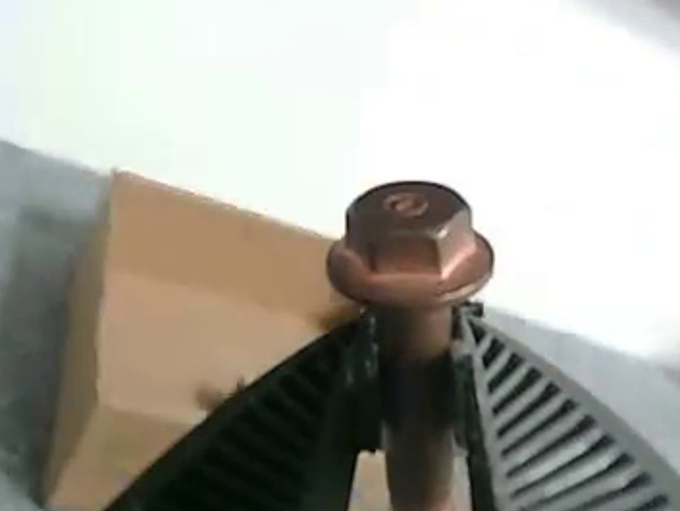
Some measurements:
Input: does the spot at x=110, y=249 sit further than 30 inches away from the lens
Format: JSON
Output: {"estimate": false}
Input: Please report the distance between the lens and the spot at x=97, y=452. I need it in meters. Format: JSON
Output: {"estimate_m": 0.357}
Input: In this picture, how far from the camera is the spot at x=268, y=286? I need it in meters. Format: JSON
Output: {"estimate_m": 0.526}
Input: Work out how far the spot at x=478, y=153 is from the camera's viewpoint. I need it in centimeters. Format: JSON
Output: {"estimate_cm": 60.3}
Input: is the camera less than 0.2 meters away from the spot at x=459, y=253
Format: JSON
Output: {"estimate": true}
